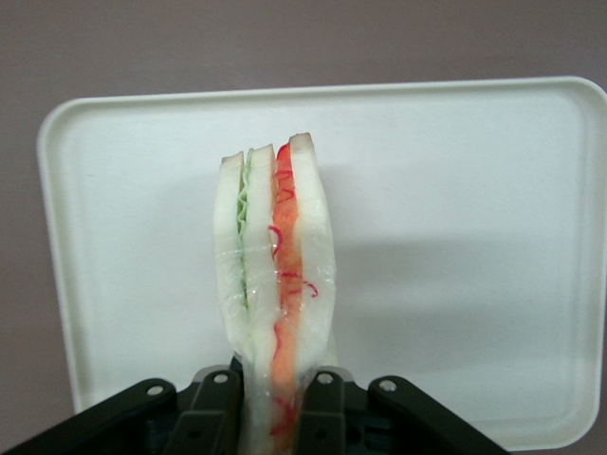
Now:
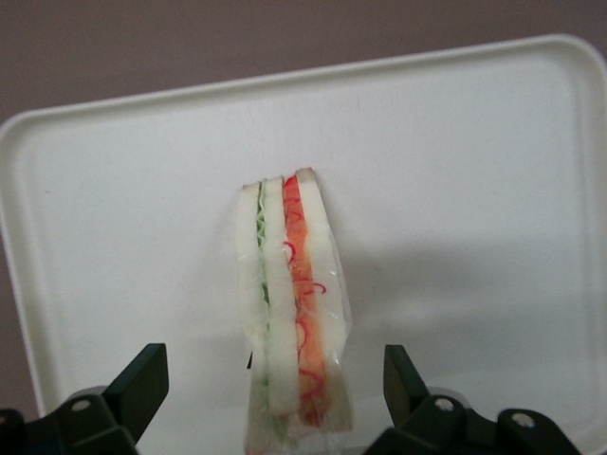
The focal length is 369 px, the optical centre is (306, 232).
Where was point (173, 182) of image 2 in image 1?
[214, 177]
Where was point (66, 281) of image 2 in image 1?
[105, 260]
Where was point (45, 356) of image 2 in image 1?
[80, 329]
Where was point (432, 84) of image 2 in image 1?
[460, 108]
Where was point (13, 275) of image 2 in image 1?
[55, 251]
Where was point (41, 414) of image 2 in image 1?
[73, 381]
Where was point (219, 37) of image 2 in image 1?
[269, 44]
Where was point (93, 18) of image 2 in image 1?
[150, 14]
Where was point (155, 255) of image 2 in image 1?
[191, 243]
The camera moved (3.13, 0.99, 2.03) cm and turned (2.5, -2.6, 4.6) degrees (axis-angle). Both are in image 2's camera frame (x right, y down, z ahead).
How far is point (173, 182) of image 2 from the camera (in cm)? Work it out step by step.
Same point in image 1: (214, 177)
Lens distortion: small
With the camera's turn undone = (214, 177) rotated by (-2.5, 2.6, -4.6) degrees = (229, 201)
Shift in x = 229 - 173 = 56 px
Pixels from centre = 229 - 306 = -77 px
Depth = (focal length · move right - pixels from centre · move ahead) / shift = (369 · 3.13 - (-77) · 2.03) / 56 = (1154.97 - (-156.31)) / 56 = 1311.28 / 56 = 23.4 cm
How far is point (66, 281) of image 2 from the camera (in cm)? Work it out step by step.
Same point in image 1: (105, 260)
Lens distortion: small
With the camera's turn undone = (105, 260) rotated by (-2.5, 2.6, -4.6) degrees = (129, 291)
Shift in x = 129 - 66 = 63 px
Pixels from centre = 129 - 306 = -177 px
Depth = (focal length · move right - pixels from centre · move ahead) / shift = (369 · 3.13 - (-177) · 2.03) / 63 = (1154.97 - (-359.31)) / 63 = 1514.28 / 63 = 24.0 cm
